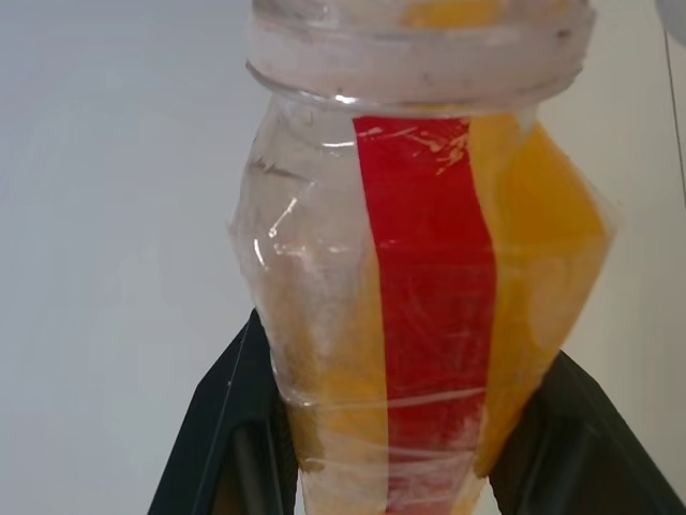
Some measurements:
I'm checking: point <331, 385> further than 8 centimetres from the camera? Nope
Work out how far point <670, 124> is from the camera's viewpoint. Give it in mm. 270
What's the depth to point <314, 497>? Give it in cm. 7.5
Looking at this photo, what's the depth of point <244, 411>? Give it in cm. 6.2
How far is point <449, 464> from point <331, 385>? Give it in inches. 1.1
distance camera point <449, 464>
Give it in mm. 68
